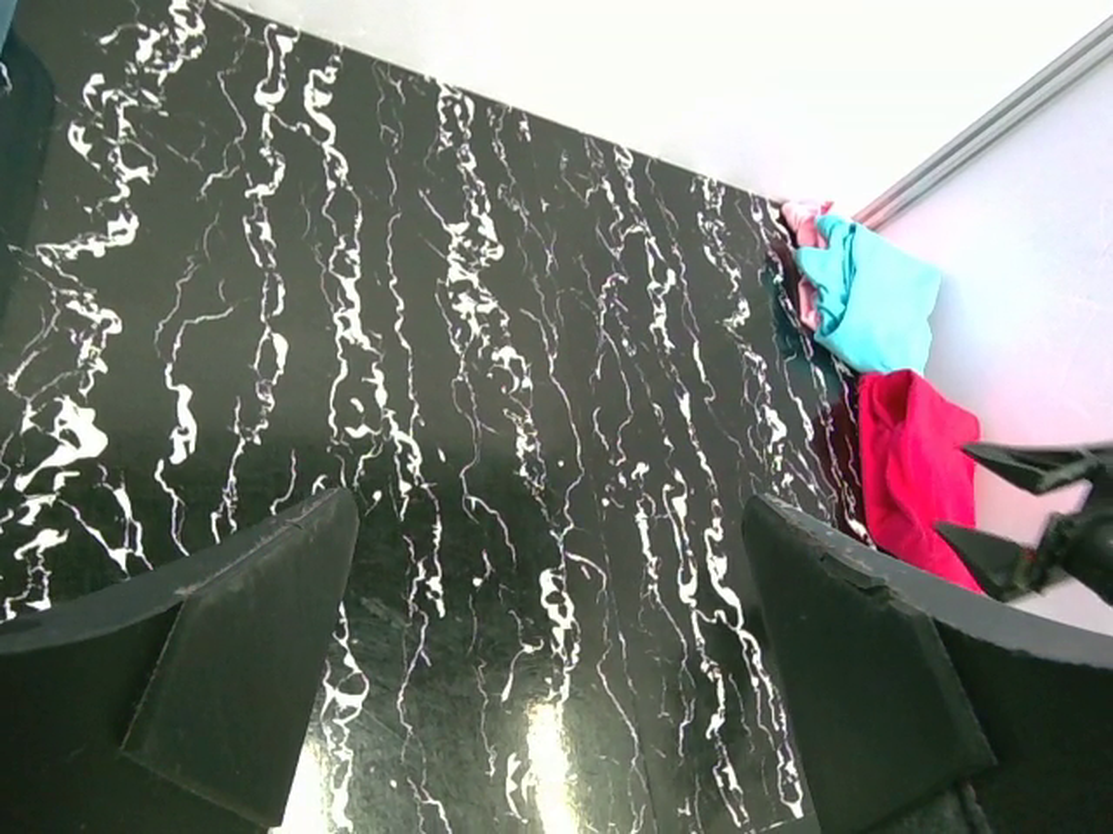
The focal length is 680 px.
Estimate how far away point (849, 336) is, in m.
0.802
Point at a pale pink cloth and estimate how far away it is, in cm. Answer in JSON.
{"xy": [797, 212], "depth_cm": 91.9}
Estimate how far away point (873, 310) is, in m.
0.811
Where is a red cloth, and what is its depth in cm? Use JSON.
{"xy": [917, 473], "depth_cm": 72.4}
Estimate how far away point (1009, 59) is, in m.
0.762
